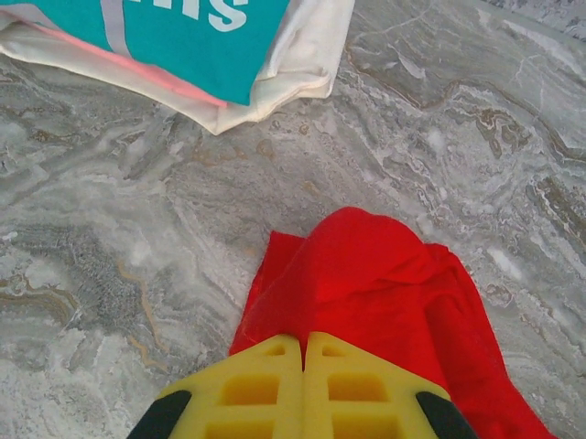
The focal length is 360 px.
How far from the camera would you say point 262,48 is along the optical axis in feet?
0.769

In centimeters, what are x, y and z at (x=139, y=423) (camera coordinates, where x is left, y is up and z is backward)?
(2.4, -3.1, -5.4)

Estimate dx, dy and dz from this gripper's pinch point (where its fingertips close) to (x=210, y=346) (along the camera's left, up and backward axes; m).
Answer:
(0.053, -0.040, -0.119)

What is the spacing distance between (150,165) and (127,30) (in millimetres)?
80

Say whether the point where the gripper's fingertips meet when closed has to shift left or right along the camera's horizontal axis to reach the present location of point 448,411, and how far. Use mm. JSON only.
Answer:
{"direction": "right", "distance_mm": 23}

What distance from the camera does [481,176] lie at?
29.0cm

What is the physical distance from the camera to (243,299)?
0.224 metres

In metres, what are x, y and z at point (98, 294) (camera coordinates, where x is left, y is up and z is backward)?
(0.116, -0.044, -0.207)

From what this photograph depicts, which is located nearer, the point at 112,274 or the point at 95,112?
the point at 112,274

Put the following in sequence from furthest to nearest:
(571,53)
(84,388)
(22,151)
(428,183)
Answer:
(571,53) → (428,183) → (22,151) → (84,388)

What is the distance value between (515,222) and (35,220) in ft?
1.107

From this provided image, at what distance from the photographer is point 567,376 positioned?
0.254 metres

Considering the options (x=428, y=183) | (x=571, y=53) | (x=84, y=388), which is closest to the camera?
(x=84, y=388)

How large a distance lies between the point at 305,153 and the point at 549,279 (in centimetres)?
21.3

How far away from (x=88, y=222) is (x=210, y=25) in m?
0.146

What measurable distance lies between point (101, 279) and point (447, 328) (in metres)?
0.211

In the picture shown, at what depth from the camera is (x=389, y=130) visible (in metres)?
0.284

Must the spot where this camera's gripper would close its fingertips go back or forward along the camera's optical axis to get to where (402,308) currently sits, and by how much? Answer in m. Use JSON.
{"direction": "forward", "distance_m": 0.127}

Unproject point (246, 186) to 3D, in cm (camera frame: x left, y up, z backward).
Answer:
(3.5, 2.3, -24.6)

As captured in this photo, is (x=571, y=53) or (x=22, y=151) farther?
(x=571, y=53)

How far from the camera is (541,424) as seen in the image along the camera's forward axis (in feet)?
0.723

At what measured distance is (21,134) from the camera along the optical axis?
0.735 feet

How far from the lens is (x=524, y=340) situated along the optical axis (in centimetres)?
25.5

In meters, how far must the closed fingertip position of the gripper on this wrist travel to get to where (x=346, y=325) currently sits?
0.120

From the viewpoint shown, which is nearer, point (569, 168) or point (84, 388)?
point (84, 388)

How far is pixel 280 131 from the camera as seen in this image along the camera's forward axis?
0.263 meters

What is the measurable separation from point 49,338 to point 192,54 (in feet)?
0.606
